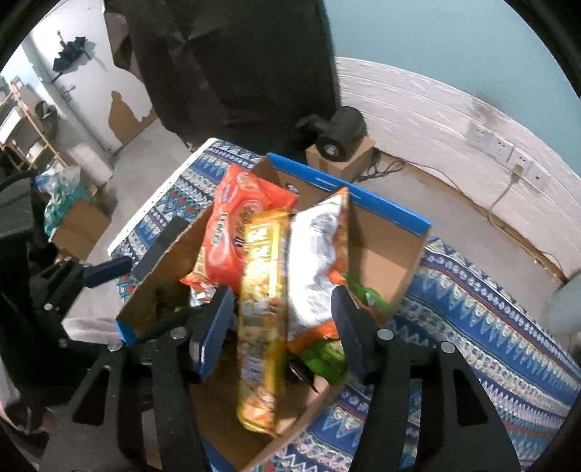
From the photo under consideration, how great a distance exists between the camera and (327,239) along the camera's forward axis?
193mm

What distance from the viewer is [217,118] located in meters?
0.525

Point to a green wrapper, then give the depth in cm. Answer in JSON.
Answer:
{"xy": [326, 356], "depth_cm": 18.5}

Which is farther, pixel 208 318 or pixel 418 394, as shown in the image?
pixel 418 394

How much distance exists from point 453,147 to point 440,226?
286 mm

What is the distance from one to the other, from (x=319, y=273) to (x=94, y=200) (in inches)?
60.30

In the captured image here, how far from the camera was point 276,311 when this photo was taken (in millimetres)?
175

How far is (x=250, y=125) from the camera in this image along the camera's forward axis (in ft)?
1.897

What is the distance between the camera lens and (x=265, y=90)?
529 mm

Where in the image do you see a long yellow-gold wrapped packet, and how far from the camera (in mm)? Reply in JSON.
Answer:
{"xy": [261, 320], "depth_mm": 178}

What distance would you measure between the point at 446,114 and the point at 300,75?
48.1cm

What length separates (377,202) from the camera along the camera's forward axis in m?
0.213

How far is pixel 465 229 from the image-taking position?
0.617 m

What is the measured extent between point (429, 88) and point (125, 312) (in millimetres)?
880

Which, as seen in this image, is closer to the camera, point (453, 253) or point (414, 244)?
point (414, 244)

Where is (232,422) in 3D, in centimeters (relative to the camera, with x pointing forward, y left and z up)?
(20.5, 6.1, -23.7)

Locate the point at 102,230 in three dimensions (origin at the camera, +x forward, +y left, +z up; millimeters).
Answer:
(1113, 1156, 32)

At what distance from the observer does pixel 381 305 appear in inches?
9.20

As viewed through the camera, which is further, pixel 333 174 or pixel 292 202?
pixel 333 174
